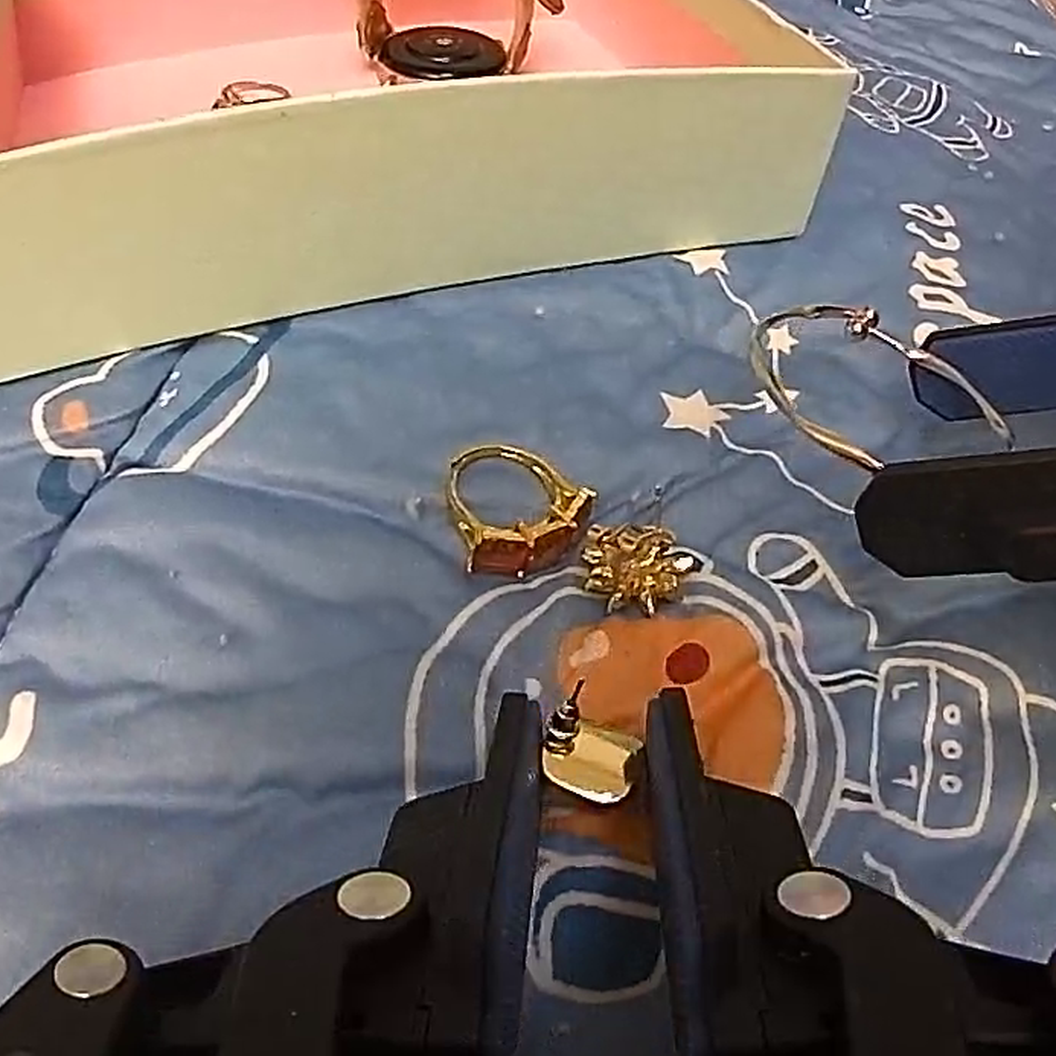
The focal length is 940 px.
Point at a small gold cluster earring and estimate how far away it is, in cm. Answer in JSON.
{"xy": [633, 573], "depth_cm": 15.2}
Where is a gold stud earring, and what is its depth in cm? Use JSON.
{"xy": [595, 764], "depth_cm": 12.1}
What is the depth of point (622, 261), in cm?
21.3
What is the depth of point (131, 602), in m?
0.132
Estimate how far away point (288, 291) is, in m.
0.177
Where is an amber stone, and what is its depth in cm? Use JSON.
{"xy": [518, 512], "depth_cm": 15.8}
